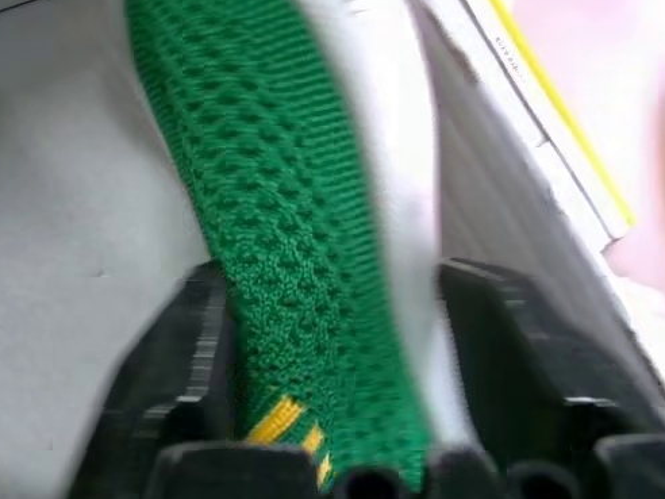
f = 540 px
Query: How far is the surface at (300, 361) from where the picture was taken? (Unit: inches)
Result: 3.5 inches or so.
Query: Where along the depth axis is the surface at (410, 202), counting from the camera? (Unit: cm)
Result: Looks like 9.3 centimeters.
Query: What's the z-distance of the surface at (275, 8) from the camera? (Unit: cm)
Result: The depth is 8.2 centimeters.
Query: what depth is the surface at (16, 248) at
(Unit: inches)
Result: That's 4.0 inches.
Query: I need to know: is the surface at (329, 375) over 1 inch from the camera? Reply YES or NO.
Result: YES
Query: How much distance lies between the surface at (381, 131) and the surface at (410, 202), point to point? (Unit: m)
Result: Straight line: 0.013 meters.
